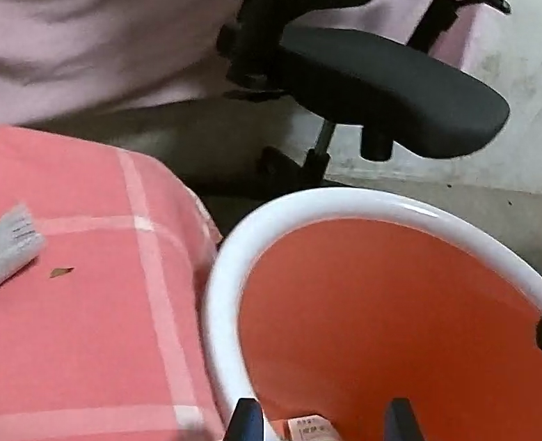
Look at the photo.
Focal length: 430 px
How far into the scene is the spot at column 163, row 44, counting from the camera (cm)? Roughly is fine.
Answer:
The spot at column 163, row 44 sits about 86 cm away.
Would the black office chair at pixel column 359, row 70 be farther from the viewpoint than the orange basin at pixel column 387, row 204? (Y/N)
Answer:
Y
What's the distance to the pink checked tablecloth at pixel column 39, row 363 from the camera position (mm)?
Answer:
About 137 mm.
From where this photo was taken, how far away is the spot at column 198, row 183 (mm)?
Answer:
It's 1169 mm away.
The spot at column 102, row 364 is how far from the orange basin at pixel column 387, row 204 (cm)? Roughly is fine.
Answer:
Around 22 cm.
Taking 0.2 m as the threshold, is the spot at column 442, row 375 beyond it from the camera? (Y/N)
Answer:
Y
